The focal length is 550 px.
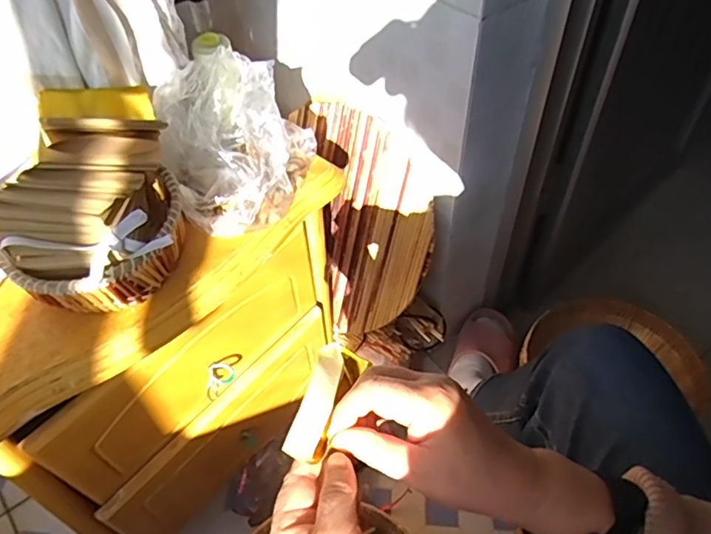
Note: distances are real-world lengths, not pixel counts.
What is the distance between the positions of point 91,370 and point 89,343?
0.025m

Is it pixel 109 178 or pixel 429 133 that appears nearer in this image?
pixel 109 178

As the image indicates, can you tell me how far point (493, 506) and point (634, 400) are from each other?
0.792 ft

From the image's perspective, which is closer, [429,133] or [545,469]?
[545,469]

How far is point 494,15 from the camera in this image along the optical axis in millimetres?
640

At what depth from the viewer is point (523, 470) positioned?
338 millimetres

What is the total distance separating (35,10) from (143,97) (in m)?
0.118

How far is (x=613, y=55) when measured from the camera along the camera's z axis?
790mm

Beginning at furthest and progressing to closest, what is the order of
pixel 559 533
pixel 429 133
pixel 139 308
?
pixel 429 133 → pixel 139 308 → pixel 559 533

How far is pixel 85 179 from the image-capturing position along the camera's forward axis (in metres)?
0.480

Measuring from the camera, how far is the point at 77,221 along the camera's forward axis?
46.6 cm

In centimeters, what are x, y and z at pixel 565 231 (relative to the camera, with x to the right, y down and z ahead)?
(38.1, -6.5, 100.8)

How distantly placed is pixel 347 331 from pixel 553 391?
17.15 inches

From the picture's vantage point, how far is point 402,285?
0.864 m

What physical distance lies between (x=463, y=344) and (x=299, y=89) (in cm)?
54.3

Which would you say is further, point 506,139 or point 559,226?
point 559,226

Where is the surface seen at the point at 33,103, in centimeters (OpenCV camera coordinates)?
(-31.7, -16.1, 54.7)

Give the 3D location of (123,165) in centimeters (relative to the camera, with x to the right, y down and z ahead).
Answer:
(-20.6, -9.0, 49.1)

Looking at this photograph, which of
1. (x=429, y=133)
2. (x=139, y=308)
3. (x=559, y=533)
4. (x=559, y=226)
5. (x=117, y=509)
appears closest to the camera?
(x=559, y=533)

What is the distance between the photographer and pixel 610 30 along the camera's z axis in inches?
29.83

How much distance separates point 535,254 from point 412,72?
0.485 meters

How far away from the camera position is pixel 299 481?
34.3 cm

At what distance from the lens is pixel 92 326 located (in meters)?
0.509
